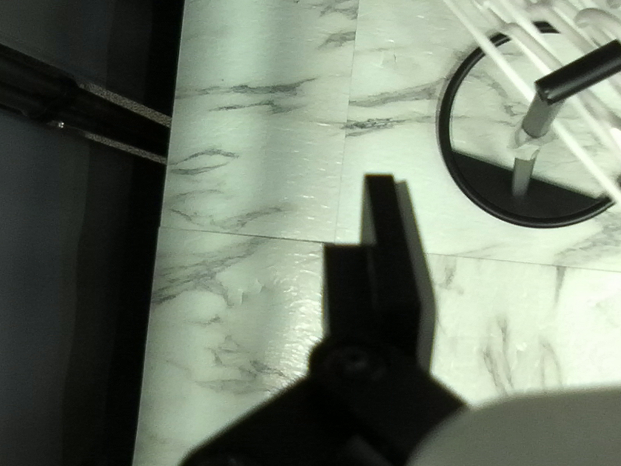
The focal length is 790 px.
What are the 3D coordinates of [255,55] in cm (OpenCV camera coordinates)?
(-4.7, -15.2, 69.1)

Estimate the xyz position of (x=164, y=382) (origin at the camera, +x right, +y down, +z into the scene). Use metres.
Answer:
(-0.124, 0.127, 0.690)

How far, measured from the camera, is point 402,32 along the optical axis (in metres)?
0.663

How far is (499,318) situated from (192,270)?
256mm

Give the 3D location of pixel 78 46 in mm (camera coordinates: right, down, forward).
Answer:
(-214, -172, 744)

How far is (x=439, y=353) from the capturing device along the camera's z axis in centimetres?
64.0

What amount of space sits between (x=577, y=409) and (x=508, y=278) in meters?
0.564

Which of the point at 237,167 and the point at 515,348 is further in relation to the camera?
the point at 237,167

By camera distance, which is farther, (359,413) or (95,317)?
(95,317)

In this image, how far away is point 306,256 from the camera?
0.669 meters

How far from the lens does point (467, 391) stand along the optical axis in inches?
24.93

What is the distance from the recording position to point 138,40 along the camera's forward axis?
0.850 meters

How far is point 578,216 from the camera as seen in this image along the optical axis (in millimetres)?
617

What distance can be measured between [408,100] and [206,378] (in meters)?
0.284

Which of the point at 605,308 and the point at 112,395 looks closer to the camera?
the point at 605,308

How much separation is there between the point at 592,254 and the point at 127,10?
51.2cm

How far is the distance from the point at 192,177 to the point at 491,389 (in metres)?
0.301

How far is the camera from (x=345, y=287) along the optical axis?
0.423 ft

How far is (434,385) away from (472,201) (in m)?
0.549

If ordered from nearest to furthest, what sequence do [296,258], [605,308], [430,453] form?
[430,453] → [605,308] → [296,258]

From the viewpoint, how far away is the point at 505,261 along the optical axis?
633 millimetres

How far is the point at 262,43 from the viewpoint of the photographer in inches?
27.21

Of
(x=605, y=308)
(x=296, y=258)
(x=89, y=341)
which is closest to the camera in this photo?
(x=605, y=308)
